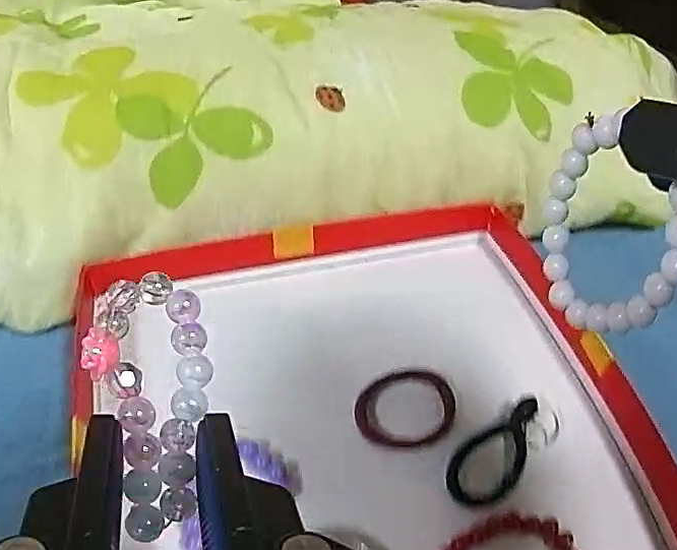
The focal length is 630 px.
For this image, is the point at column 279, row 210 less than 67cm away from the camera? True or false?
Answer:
True.
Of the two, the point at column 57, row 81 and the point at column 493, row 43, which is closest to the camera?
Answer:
The point at column 57, row 81 is nearer the lens.
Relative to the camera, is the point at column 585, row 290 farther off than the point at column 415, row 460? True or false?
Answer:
True.
